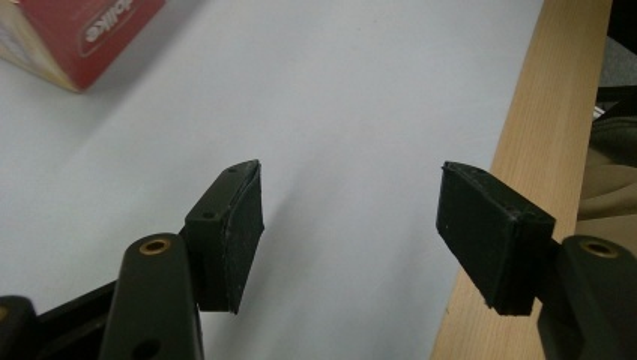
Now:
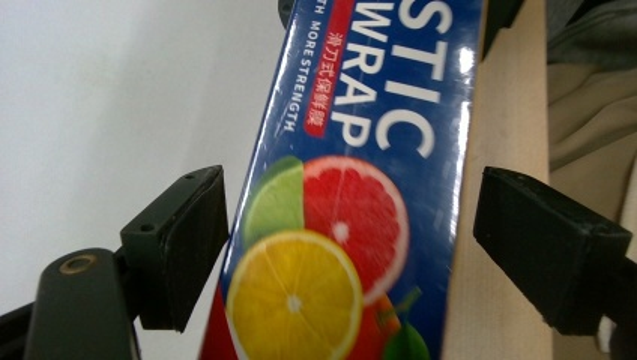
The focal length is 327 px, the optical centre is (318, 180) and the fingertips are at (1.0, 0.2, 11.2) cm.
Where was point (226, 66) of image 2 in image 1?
out of view
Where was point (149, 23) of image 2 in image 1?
out of view
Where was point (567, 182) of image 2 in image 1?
[592, 232]
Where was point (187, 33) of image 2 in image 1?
out of view
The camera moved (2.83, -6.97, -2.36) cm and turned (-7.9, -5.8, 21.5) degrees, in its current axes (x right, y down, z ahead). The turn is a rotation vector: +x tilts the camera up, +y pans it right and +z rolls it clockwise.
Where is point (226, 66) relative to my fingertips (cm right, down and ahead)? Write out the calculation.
In image 1: out of view, so can't triangulate
Estimated depth ≈ 19.9 cm
Right of the camera = (x - centre x) × depth / focal length = (226 - 318) × 19.9 / 327 = -5.6 cm
Down from the camera = (y - centre y) × depth / focal length = (66 - 180) × 19.9 / 327 = -6.9 cm
Offset = (right, down, depth) - fingertips = (-5.6, -6.9, 19.9) - (1.0, 0.2, 11.2) = (-6.6, -7.1, 8.7) cm
Between the fingers? no
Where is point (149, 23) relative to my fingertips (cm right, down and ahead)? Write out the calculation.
In image 1: out of view, so can't triangulate
Estimated depth ≈ 20.6 cm
Right of the camera ≈ -10.8 cm
Down from the camera ≈ -10.0 cm
Offset = (right, down, depth) - fingertips = (-10.8, -10.0, 20.6) - (1.0, 0.2, 11.2) = (-11.8, -10.2, 9.4) cm
Between the fingers? no
